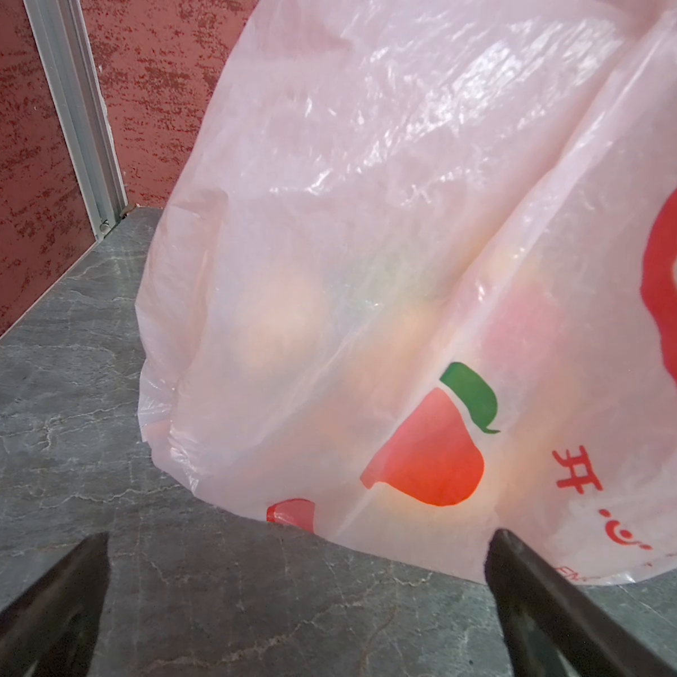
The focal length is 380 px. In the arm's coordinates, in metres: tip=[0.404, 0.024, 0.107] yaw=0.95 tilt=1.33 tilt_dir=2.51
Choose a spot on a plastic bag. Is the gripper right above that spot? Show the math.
Plastic bag: at (491, 297)
Going straight down, the gripper lands at: (280, 661)
Gap right in the picture ≈ 0.055 m
Gap up in the picture ≈ 0.053 m
Picture right, in the arm's axes = (cos(yaw), sin(yaw)) = (cos(0.95), sin(0.95)) = (0.582, 0.813)
Picture up, in the arm's axes = (-sin(yaw), cos(yaw)) = (-0.813, 0.582)
Move = gap right * picture right + gap up * picture up = 0.055 * (0.582, 0.813) + 0.053 * (-0.813, 0.582) = (-0.011, 0.076) m
Target = tip + move = (0.404, 0.024) + (-0.011, 0.076) = (0.393, 0.100) m
Distance to move = sqrt((-0.011)^2 + 0.076^2) = 0.077 m
Lined up (within 0.02 m)? 0.077 >= 0.02, so no
